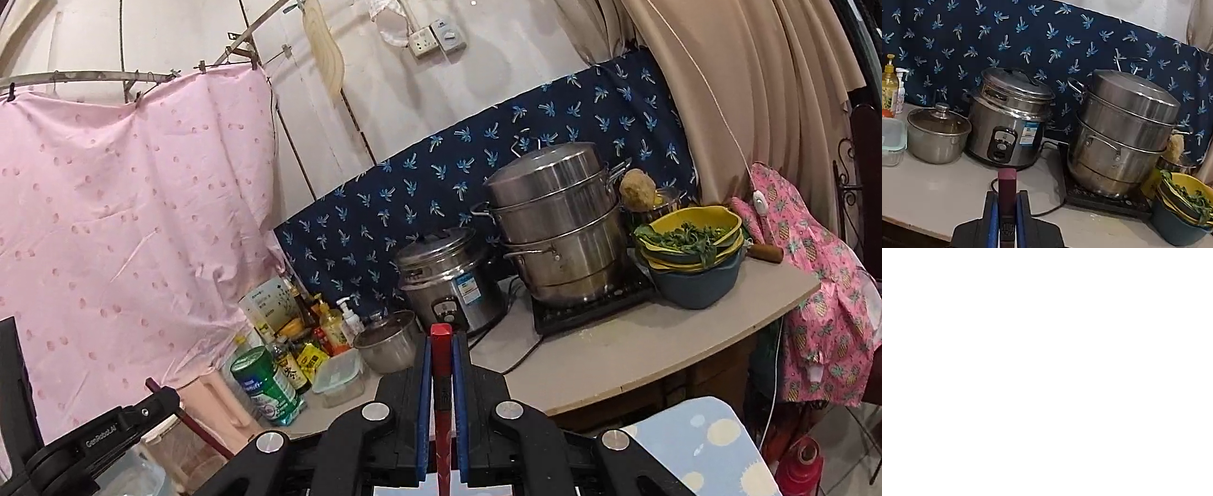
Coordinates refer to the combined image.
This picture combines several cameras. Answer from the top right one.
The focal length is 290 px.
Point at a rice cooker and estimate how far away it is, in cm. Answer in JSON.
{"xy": [1008, 120], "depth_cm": 79.6}
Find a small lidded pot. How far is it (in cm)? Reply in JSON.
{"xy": [938, 131], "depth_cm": 76.6}
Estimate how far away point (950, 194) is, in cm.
69.1
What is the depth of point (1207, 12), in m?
0.92
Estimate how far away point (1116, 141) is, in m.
0.69
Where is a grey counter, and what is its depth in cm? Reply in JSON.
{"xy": [936, 190], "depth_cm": 69.0}
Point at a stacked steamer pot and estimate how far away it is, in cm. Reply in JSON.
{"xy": [1124, 134], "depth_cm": 69.1}
